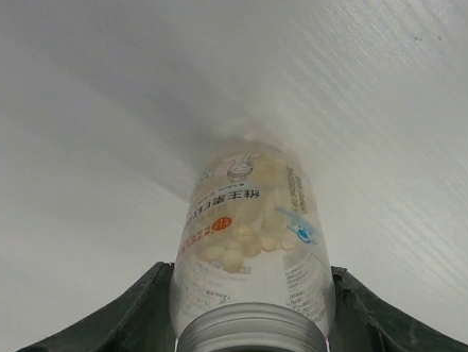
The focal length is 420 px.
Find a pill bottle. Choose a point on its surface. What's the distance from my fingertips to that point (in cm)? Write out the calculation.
Where the fingertips would meet: pixel (252, 272), depth ≈ 14.9 cm
Pill bottle: pixel (253, 294), depth ≈ 10.4 cm
Ahead = object depth - fingertip depth = 10.4 - 14.9 = -4.5 cm
Right of the fingertips ≈ 0.1 cm
Down from the fingertips ≈ 0.0 cm
Straight-line distance = sqrt(ahead^2 + right^2 + down^2) = sqrt((-4.5)^2 + 0.1^2 + 0.0^2) = 4.5 cm
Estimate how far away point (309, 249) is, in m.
0.122
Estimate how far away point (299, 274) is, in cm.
11.3
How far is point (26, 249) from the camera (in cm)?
20.6
